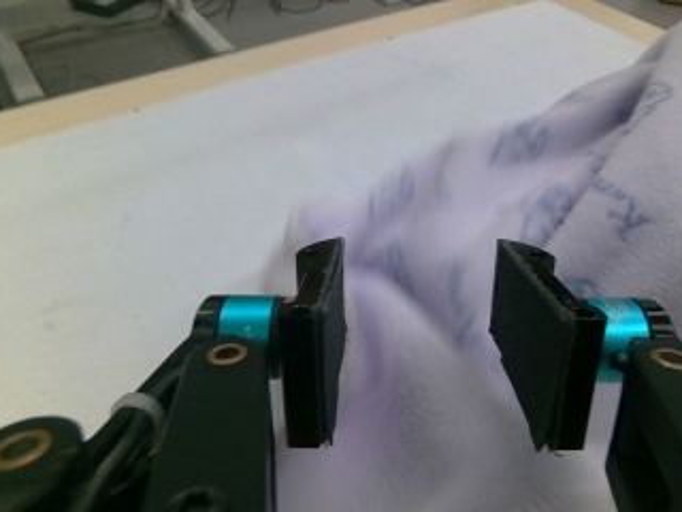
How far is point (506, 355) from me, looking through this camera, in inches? 4.1 inches.
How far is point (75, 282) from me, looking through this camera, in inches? 8.2 inches.
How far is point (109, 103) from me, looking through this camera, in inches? 12.7 inches.
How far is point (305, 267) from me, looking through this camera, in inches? 3.7 inches.
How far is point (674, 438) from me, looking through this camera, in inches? 2.1 inches.
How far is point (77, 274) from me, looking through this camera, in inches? 8.3 inches.
